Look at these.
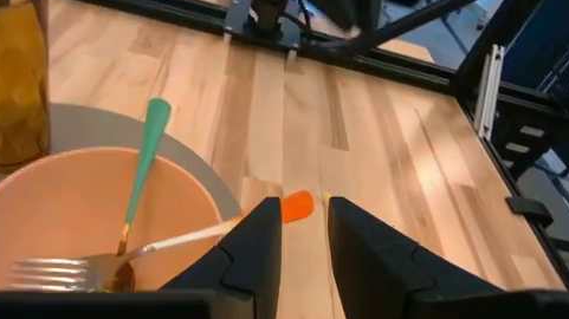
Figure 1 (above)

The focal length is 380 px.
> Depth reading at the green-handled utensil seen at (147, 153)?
Looks like 0.280 meters.
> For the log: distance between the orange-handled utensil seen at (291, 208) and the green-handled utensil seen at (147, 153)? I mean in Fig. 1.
Estimated: 0.116 meters.
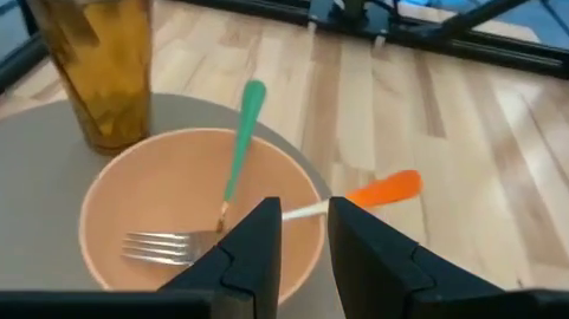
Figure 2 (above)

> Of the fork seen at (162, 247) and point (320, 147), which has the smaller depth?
That's the fork seen at (162, 247).
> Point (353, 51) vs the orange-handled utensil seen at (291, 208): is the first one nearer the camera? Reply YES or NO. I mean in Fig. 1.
NO
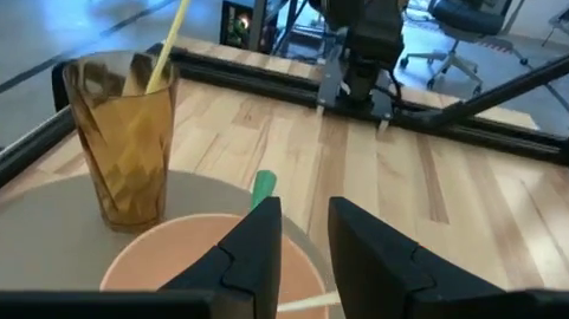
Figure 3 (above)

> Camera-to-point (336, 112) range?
0.635 meters from the camera.
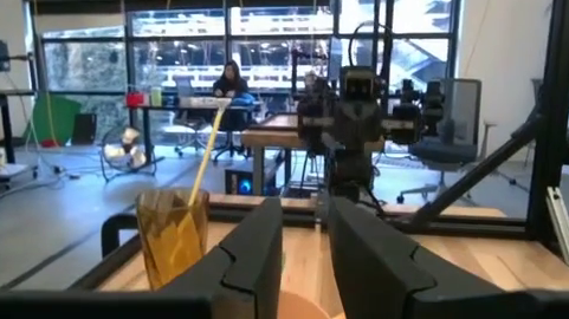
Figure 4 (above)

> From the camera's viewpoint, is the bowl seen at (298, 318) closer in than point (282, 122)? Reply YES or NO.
YES
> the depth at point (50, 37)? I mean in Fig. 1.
Maybe 0.479 meters.
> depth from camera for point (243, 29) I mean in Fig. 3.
About 2.420 meters.
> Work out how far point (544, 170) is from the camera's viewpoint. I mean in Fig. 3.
About 0.611 meters.
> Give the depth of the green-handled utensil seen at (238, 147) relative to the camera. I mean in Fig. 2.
The depth is 0.287 meters.
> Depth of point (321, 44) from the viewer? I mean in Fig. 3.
I'd say 2.901 meters.
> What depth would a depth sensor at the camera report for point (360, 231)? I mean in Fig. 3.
0.083 meters from the camera.
